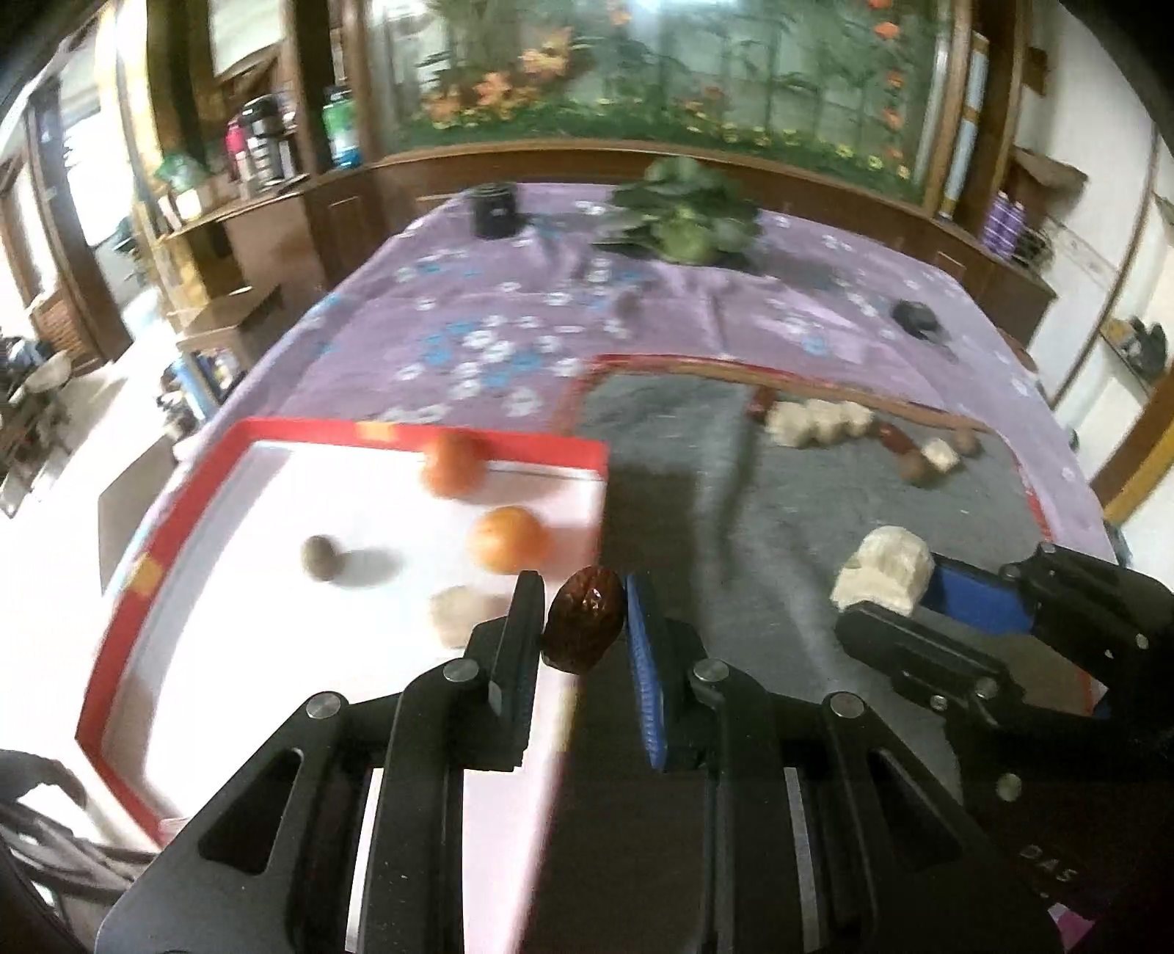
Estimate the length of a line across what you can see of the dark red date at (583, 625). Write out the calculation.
Actual span ≈ 3.1 cm
Endpoints: (565, 672), (606, 567)
Span in the image = √((606 − 565)² + (672 − 567)²) = 113 px
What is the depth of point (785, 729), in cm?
6.7
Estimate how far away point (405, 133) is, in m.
1.038
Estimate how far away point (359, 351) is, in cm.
34.3
